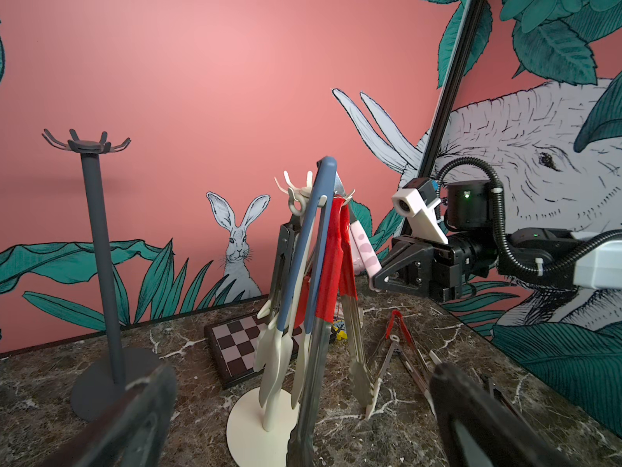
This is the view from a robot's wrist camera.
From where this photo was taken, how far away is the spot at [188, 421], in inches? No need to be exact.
17 inches
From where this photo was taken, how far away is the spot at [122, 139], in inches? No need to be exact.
19 inches
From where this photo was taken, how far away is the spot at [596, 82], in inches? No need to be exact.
24 inches
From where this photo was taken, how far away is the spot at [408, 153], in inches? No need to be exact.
36 inches
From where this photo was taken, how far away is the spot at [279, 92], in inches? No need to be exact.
24 inches
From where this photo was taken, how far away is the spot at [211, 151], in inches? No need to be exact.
23 inches
